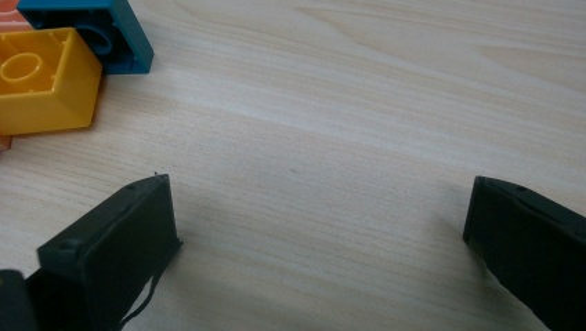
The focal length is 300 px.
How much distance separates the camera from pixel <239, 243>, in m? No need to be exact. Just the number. 0.10
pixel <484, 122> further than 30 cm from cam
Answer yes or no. no
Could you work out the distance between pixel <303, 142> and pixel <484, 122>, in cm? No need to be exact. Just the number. 7
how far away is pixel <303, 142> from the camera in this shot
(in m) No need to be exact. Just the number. 0.11
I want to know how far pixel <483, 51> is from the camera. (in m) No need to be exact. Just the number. 0.13
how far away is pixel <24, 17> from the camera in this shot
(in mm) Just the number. 106
